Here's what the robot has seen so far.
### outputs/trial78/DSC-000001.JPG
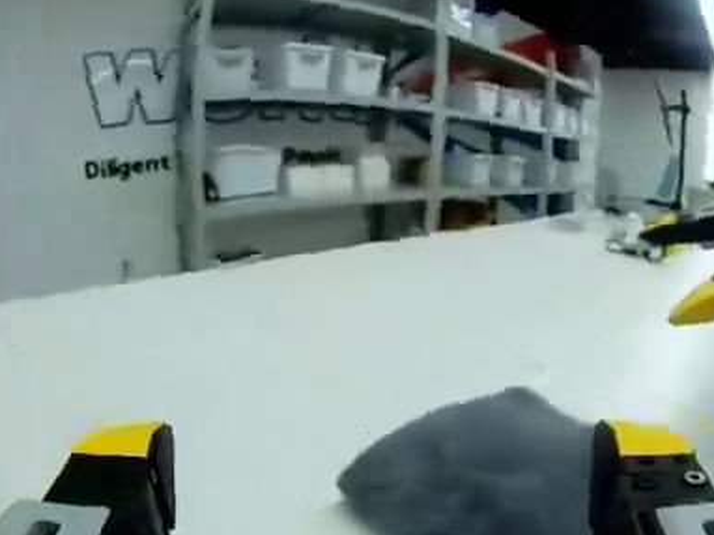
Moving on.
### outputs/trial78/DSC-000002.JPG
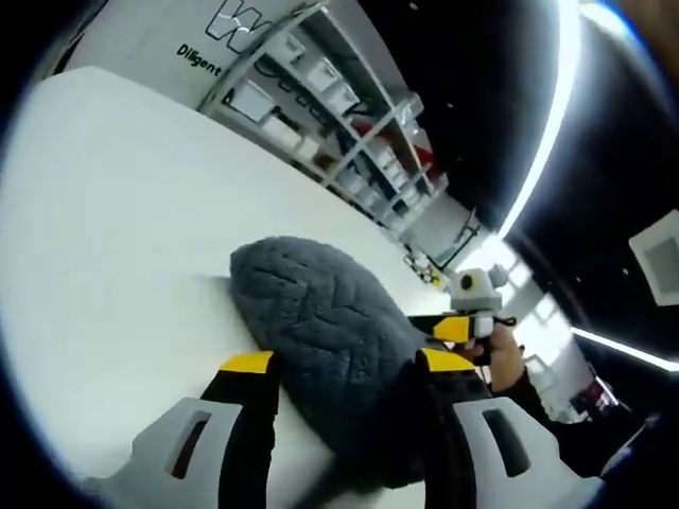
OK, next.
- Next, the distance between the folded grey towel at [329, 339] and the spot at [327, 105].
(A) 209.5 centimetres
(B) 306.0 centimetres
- (A)
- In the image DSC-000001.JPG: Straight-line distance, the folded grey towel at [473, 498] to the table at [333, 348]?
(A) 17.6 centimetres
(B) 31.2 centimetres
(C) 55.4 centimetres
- (B)
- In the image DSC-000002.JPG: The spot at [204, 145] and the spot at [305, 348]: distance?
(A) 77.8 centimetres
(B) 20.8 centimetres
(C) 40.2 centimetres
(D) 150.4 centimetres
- (C)
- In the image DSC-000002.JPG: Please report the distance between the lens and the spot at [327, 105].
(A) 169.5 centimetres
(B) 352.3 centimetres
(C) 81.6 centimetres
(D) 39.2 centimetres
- (A)
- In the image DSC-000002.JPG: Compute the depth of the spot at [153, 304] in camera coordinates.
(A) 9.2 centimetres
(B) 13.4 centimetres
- (A)
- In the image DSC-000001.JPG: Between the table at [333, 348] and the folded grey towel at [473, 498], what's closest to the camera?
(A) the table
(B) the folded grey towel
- (B)
